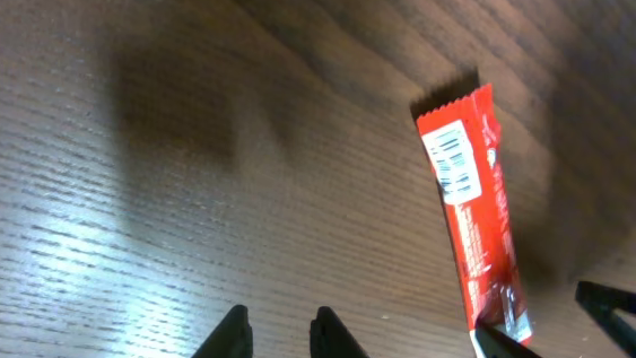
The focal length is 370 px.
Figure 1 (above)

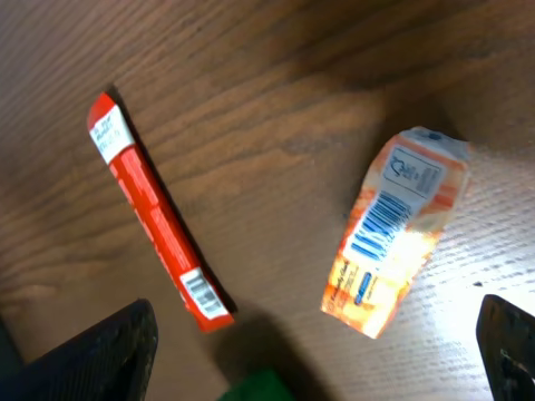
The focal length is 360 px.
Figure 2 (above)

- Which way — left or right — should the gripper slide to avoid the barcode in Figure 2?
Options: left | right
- left
